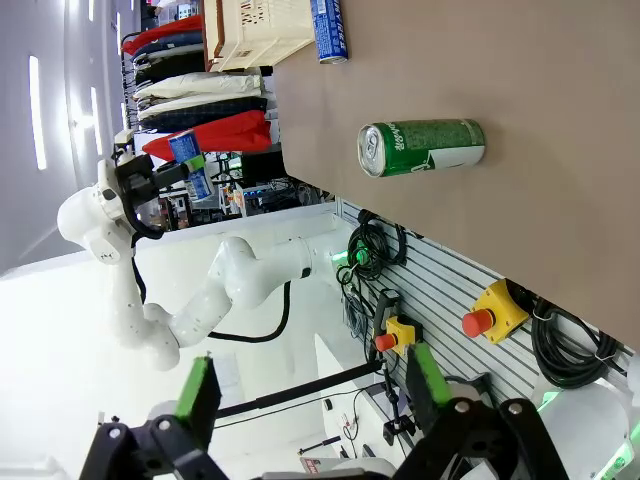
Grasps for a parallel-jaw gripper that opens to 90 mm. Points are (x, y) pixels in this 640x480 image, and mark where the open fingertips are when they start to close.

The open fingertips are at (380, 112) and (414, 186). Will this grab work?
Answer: Yes

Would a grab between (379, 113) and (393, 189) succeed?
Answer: Yes

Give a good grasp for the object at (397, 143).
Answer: [[392, 111], [401, 184]]

